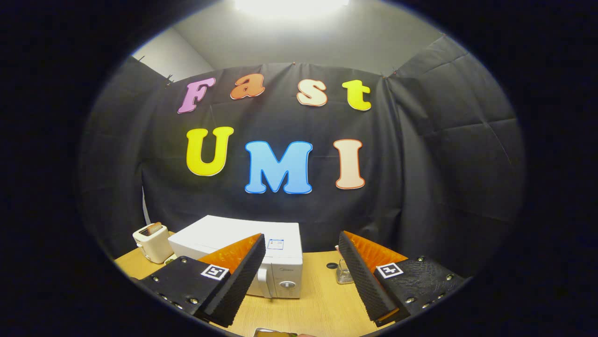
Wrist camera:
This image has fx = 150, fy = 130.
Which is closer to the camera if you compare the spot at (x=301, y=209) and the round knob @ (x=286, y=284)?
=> The round knob @ (x=286, y=284) is nearer the lens.
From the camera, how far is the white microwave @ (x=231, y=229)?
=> Looks like 45.5 cm.
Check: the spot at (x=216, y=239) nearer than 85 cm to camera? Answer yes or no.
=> Yes
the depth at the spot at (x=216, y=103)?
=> That's 72.2 cm.
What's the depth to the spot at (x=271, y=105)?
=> Close to 75.4 cm.
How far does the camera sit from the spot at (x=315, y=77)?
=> The camera is 79.2 cm from the spot at (x=315, y=77).
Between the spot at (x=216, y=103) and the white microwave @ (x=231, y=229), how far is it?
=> About 80.8 cm.
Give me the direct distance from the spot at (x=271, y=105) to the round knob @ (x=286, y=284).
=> Just about 89.9 cm.
